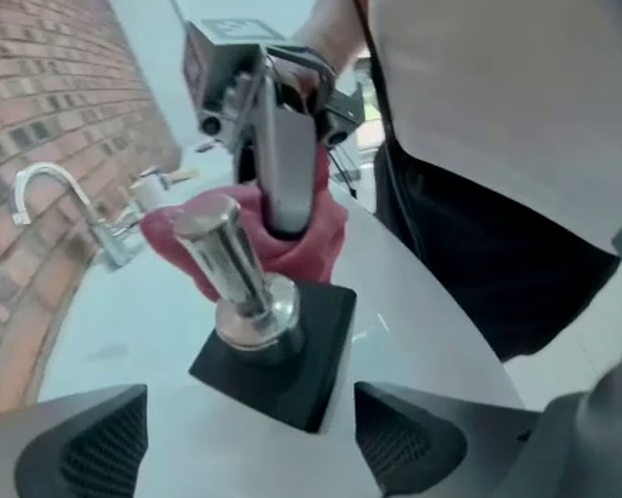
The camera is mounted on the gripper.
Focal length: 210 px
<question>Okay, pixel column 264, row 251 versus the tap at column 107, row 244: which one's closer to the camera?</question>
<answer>pixel column 264, row 251</answer>
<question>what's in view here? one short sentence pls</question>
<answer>A shiny metal piece with a flat base, a cloth, a second gripper, a tap, a brick wall, a countertop and part of a person.</answer>
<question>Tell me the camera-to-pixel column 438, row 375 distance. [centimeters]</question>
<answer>16.3 cm</answer>
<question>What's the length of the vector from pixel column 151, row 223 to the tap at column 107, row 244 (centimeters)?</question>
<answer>39.7 cm</answer>
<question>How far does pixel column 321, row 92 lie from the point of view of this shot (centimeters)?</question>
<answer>15.6 cm</answer>
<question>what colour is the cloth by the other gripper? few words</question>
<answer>pinkish red</answer>
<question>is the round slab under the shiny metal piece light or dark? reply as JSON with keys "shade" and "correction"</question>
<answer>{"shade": "dark", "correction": "the slab has straight edges and corners, it isn't round"}</answer>
